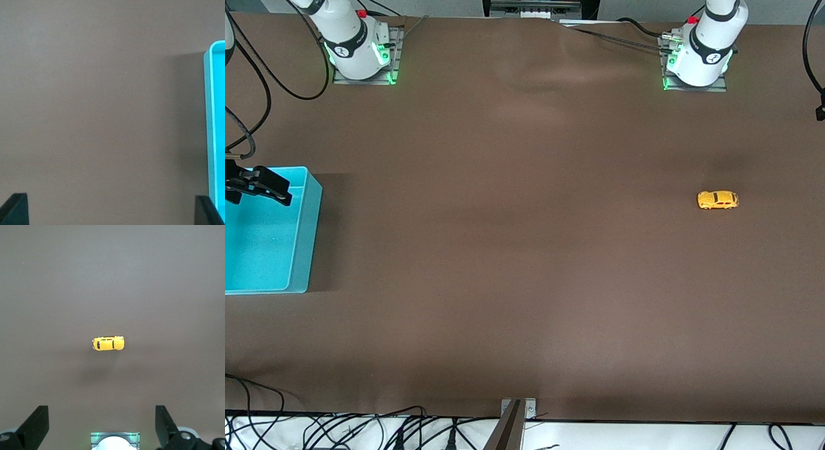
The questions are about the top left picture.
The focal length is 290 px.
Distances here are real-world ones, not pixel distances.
pixel x=3, y=166 to pixel x=140, y=194 dist - 279 mm.
sensor-to-pixel x=140, y=194 distance - 562 mm.
pixel x=69, y=78 to pixel x=101, y=218 dist - 284 mm.
pixel x=17, y=6 camera range - 538 mm.
dist pixel x=17, y=6 to pixel x=18, y=23 - 31 mm.
viewer distance to pixel x=18, y=23 - 543 mm.
